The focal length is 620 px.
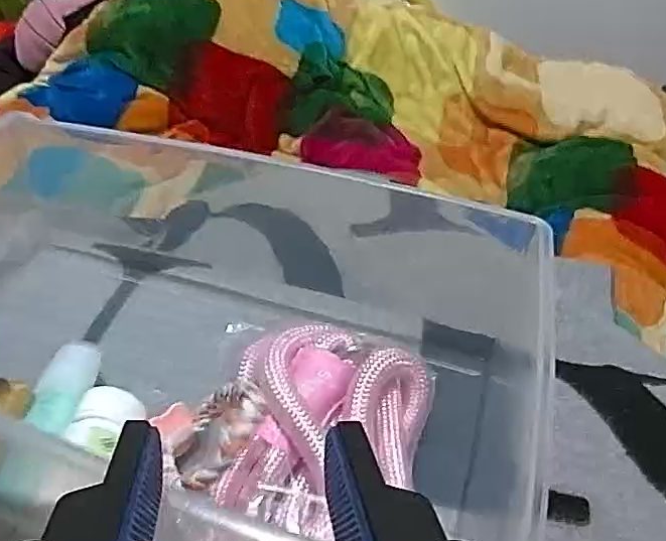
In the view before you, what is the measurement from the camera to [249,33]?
2.267 ft

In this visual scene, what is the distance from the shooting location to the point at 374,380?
217 millimetres

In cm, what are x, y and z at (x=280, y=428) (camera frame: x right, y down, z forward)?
(-1.7, 5.4, 20.8)

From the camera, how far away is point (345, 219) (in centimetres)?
25.5

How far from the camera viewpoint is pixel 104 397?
201 mm

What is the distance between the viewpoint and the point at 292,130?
2.339 ft

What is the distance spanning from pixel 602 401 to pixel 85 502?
9.33 inches

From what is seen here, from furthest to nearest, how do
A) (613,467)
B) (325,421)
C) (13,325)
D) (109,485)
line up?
(13,325) > (613,467) > (325,421) > (109,485)

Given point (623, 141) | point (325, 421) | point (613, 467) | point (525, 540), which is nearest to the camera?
point (525, 540)

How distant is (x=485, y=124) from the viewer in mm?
742

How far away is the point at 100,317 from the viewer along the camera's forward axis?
0.271m

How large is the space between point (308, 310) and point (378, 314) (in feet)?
0.107

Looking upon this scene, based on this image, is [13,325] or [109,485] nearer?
[109,485]

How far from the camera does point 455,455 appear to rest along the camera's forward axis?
0.229 m

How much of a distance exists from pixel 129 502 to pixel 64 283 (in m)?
0.226

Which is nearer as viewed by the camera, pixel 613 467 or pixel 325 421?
pixel 325 421

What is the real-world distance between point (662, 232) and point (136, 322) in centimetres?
49.9

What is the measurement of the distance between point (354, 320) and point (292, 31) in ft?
1.769

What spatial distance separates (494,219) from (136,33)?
22.51 inches

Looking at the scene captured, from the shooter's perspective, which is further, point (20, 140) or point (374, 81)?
point (374, 81)

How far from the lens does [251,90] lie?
2.266ft

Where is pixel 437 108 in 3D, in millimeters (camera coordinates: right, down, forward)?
(136, -203, 763)

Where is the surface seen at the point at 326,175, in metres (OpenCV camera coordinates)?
(-0.002, -0.037, 0.245)
